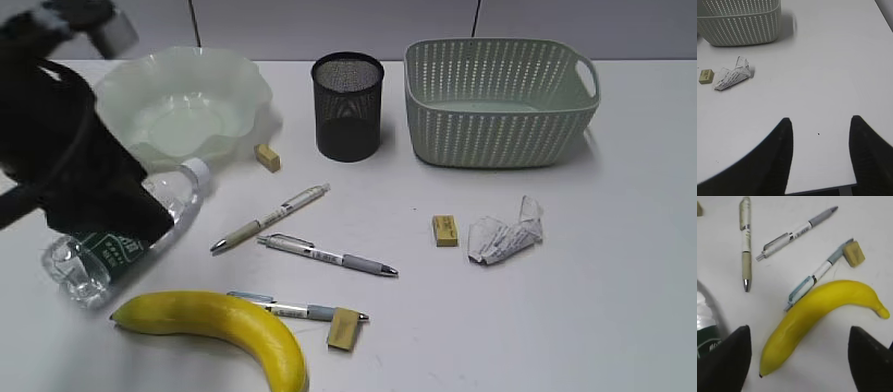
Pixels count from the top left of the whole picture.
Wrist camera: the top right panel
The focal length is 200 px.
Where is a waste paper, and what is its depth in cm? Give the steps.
Position in the image: (732, 75)
Opposite edges: (715, 81), (748, 64)
Size in pixels = sqrt((748 - 715)**2 + (81 - 64)**2) = 37 px
Actual size ~ 7.5 cm
Distance from the camera = focal length * actual size / size in pixels = 200 * 7.5 / 37 = 40.5 cm
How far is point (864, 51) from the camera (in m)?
0.484
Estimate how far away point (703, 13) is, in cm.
49.0
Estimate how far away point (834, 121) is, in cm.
36.9
